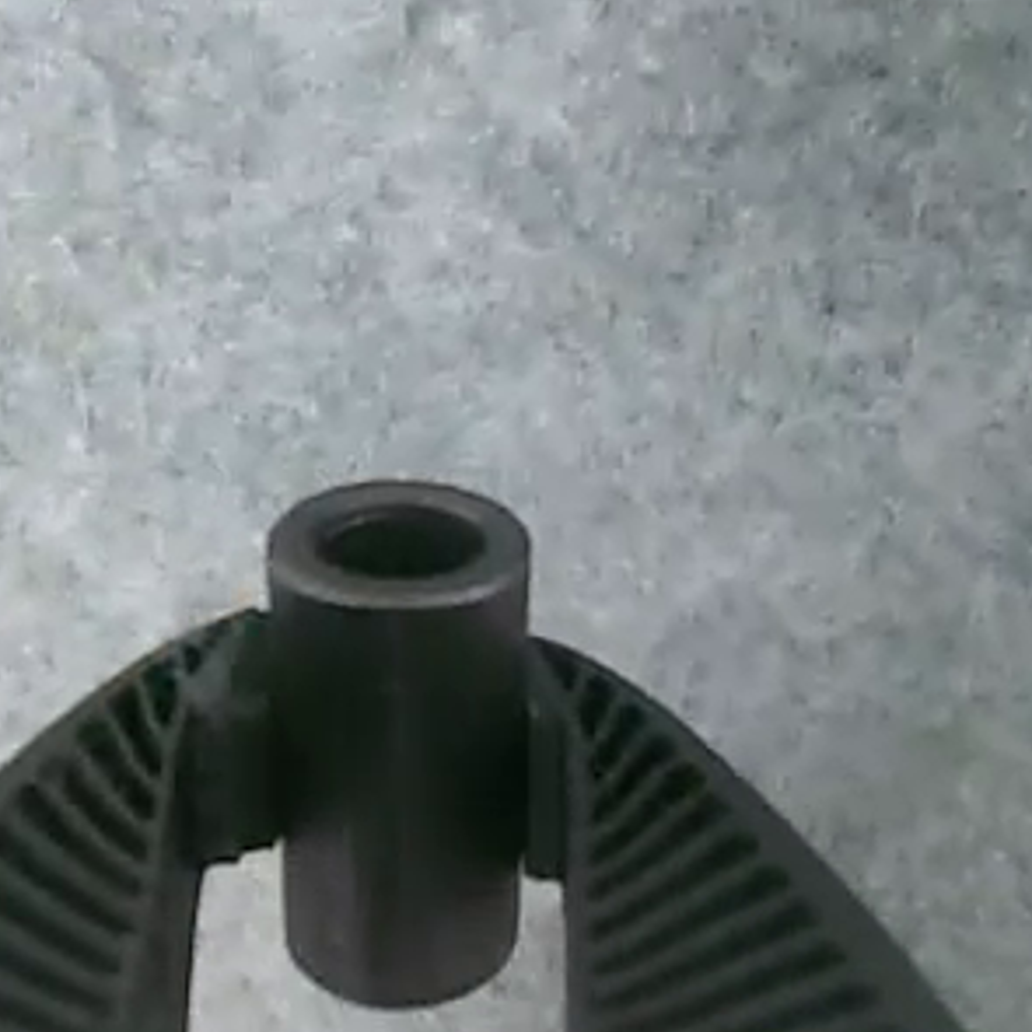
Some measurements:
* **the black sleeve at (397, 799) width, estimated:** 19 millimeters
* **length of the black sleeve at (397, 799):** 42 millimeters
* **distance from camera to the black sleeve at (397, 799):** 119 millimeters
